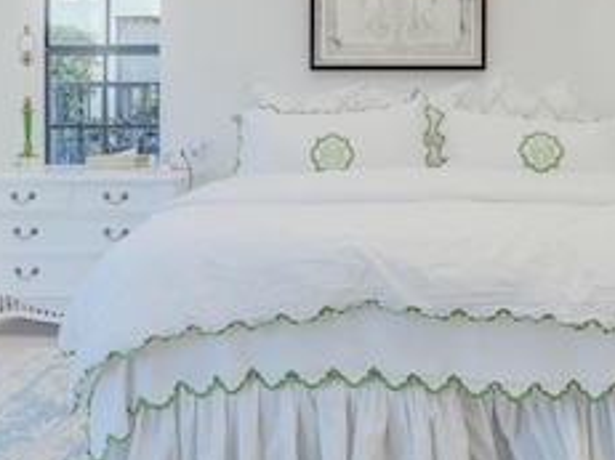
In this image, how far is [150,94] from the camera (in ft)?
14.4

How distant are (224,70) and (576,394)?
2.90 meters

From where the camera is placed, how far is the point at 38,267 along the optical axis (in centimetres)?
381

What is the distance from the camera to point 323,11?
4047 mm

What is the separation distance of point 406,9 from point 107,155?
5.38 feet

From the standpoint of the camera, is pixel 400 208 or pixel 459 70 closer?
pixel 400 208

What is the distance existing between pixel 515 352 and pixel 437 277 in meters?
0.24

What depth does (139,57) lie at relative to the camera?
4.38m

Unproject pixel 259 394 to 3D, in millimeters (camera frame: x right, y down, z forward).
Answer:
(-96, 373, 1940)

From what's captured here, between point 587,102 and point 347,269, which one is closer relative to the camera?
point 347,269

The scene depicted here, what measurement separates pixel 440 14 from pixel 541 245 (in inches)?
98.0

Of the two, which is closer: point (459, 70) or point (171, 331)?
point (171, 331)

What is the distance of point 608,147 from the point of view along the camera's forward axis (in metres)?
3.13

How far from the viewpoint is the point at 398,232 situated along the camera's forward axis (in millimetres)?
1854

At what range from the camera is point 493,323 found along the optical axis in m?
1.78

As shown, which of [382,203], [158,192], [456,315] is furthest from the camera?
[158,192]

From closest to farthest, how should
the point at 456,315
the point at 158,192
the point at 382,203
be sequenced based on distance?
1. the point at 456,315
2. the point at 382,203
3. the point at 158,192

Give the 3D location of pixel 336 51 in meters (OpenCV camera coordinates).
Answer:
(0.16, -0.92, 4.07)

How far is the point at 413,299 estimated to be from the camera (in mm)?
1778

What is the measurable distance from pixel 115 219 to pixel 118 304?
1917 mm

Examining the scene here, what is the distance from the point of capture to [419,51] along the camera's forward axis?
401 centimetres

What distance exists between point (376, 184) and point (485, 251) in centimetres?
67

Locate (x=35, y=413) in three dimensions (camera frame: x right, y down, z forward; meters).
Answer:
(-0.84, 0.57, 2.83)
